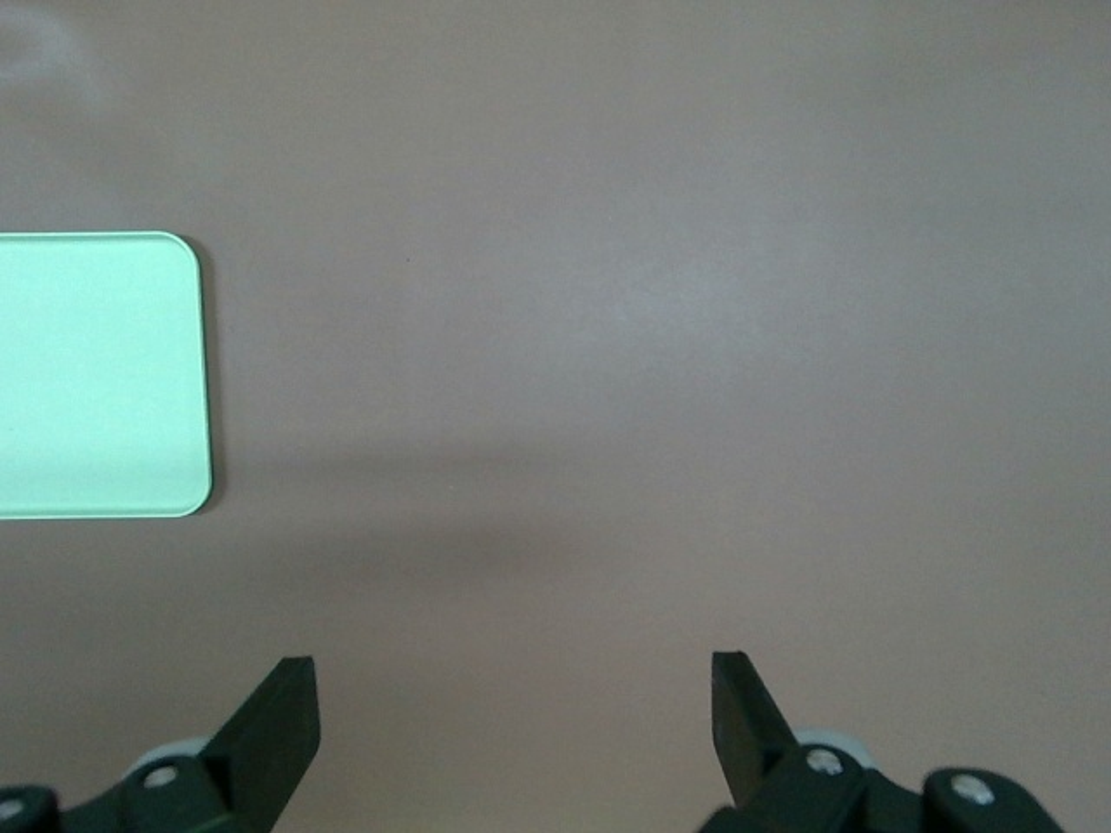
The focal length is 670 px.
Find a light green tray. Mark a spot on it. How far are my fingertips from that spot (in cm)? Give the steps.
Where the fingertips would meet: pixel (515, 663), depth ~ 16.4 cm
Light green tray: pixel (101, 334), depth ~ 62.3 cm
Forward = object depth - fingertip depth = 62.3 - 16.4 = 45.9 cm
Right of the fingertips ~ -41.8 cm
Down from the fingertips ~ -14.0 cm
Straight-line distance = sqrt(forward**2 + right**2 + down**2) = sqrt(45.9**2 + (-41.8)**2 + (-14.0)**2) = 63.6 cm
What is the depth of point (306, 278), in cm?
62.2
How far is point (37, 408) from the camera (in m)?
0.629
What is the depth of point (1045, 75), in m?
0.601
